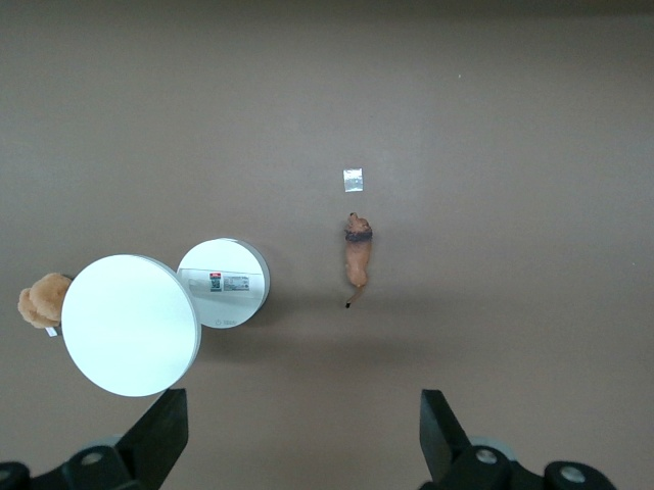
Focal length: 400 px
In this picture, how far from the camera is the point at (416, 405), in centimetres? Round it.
Depth: 55cm.
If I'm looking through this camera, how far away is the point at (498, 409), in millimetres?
The camera is 551mm from the point at (498, 409).
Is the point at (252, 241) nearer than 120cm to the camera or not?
Yes.
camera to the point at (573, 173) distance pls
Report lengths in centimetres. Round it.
Around 52cm.
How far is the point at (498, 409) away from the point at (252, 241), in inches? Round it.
Close to 16in.
